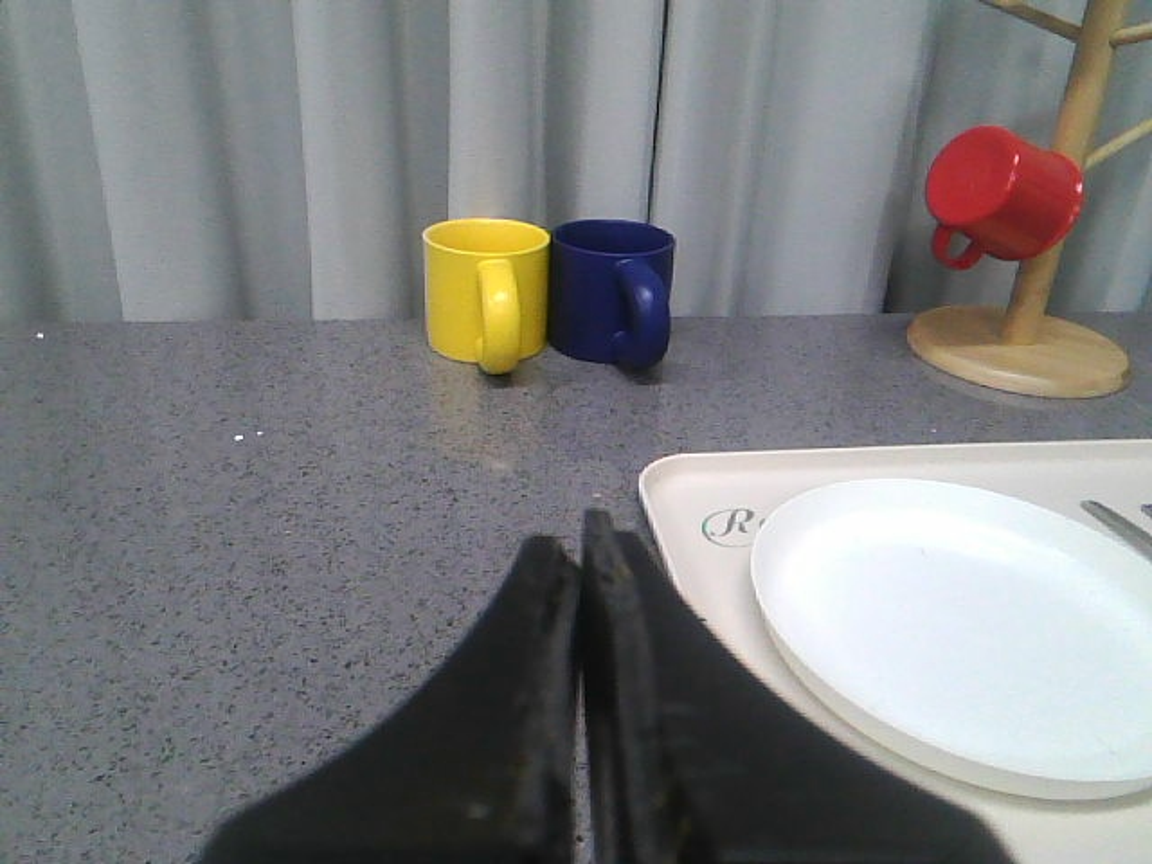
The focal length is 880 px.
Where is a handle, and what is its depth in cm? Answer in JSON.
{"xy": [497, 346], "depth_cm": 57.2}
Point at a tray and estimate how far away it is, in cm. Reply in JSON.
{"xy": [706, 503], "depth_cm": 46.8}
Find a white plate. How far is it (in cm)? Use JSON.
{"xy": [965, 621], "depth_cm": 38.9}
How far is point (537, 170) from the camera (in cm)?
66.7
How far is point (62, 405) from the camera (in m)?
0.540
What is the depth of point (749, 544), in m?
0.438
